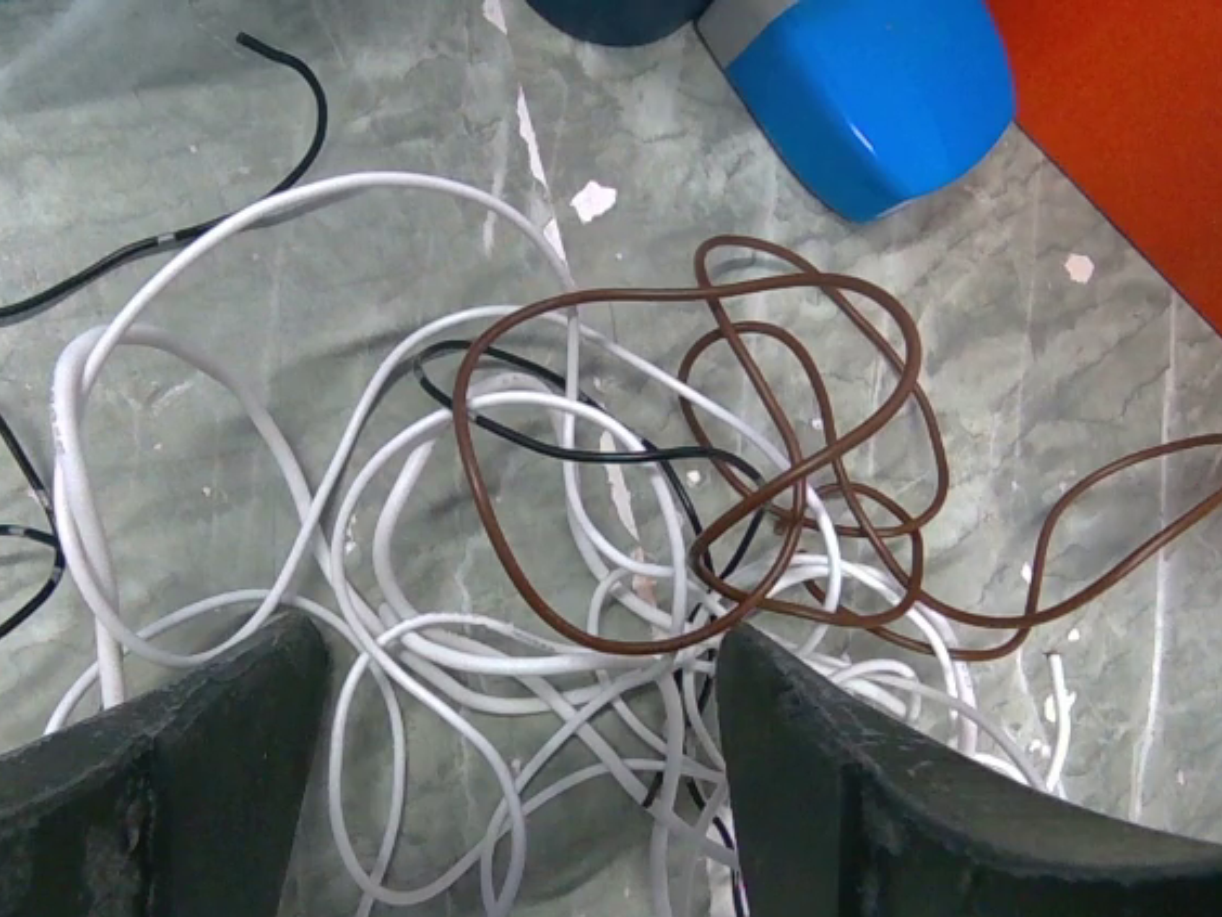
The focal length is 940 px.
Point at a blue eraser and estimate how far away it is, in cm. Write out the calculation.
Position in the image: (872, 76)
Edge pixels: (750, 110), (1012, 110)
Span in the image = 1012 − 750 = 262 px
Real span ≈ 4.9 cm
Depth = focal length × real span ÷ span in the image = 940 × 4.9 ÷ 262 = 17.6 cm
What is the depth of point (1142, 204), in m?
0.197
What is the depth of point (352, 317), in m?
0.157
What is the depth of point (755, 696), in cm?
12.0
